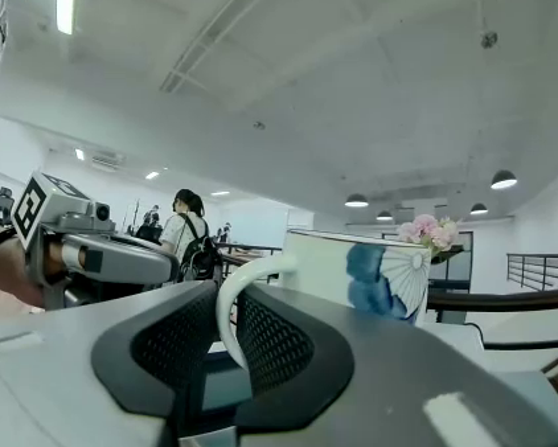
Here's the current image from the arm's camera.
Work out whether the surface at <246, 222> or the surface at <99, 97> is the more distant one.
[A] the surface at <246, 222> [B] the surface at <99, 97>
A
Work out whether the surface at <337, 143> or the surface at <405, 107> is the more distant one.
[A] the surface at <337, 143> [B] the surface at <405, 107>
A
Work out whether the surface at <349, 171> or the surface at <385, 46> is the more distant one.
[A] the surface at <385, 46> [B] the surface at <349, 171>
B
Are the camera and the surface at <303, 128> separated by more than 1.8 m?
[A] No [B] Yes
B
